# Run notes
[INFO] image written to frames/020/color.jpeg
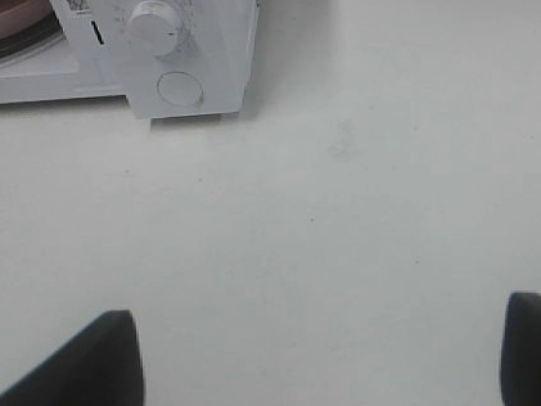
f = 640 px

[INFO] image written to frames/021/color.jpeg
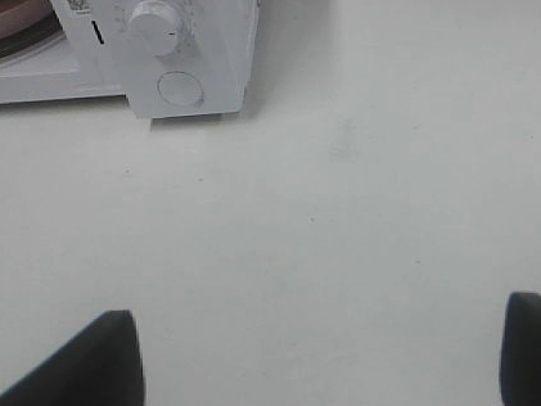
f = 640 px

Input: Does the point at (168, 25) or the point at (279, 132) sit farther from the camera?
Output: The point at (279, 132) sits farther back.
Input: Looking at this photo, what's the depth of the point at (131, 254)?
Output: Close to 0.467 m.
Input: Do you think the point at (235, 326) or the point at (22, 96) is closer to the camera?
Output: The point at (235, 326) is closer.
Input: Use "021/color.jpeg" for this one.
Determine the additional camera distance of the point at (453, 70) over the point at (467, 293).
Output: Looks like 0.148 m.
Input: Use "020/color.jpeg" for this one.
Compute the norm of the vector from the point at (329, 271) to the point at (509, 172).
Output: Estimated: 0.160 m.
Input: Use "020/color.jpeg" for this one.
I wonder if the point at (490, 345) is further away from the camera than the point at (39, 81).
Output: no
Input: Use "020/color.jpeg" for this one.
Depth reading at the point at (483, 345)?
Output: The depth is 0.386 m.
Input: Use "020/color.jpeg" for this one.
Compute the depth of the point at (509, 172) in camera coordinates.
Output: Maybe 0.474 m.
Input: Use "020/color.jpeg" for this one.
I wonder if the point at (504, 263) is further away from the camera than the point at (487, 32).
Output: no
